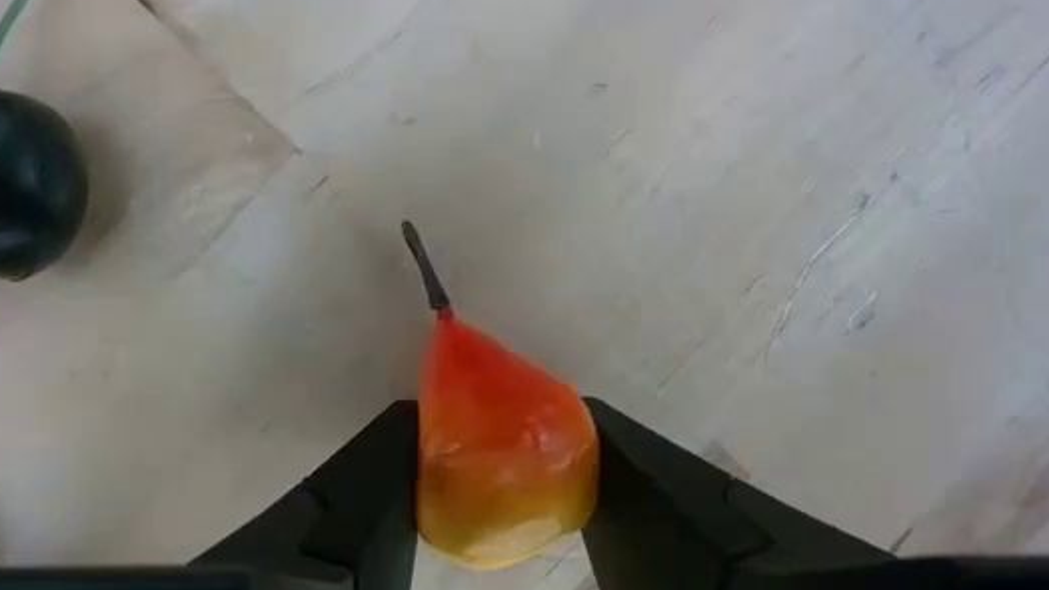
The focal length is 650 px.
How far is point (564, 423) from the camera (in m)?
0.09
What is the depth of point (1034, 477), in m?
0.13
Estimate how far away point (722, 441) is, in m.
0.12
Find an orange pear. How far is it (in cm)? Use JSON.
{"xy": [498, 449], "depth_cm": 8.5}
